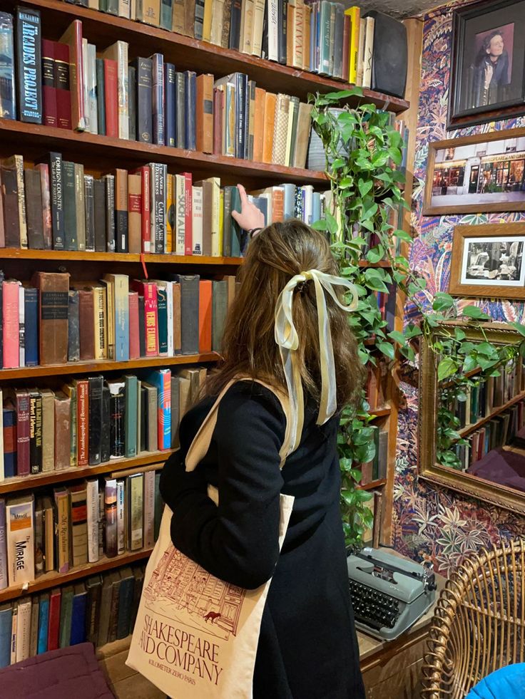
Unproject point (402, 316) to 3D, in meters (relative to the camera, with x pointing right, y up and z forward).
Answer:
(0.56, 0.13, 2.16)

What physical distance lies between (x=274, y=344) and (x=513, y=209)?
1.17 meters

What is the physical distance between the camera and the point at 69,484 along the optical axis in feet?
5.12

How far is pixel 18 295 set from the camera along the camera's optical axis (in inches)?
53.4

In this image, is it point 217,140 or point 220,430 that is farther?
point 217,140

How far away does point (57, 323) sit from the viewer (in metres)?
1.41

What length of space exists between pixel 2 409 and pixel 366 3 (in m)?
1.86

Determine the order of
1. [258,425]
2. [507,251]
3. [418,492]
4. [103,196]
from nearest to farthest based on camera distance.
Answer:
[258,425] → [103,196] → [507,251] → [418,492]

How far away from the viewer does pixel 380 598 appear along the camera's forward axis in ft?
5.70

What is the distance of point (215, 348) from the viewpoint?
174cm

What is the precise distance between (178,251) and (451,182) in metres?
1.04

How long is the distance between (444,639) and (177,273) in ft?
4.16

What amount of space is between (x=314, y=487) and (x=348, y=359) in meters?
0.28

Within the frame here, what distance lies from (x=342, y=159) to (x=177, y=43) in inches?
25.5

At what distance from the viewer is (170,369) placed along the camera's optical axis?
1.74m

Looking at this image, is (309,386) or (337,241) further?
(337,241)

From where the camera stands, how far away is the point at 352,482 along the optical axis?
2.08m

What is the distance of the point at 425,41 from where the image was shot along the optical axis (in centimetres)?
201

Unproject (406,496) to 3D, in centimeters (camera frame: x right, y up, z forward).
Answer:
(59, -61, 222)

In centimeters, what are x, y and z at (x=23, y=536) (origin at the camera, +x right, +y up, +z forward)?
(-63, -50, 143)

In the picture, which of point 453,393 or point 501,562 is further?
point 453,393

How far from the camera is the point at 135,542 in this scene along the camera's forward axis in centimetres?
162

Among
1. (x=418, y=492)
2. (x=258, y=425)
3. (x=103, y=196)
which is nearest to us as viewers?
(x=258, y=425)
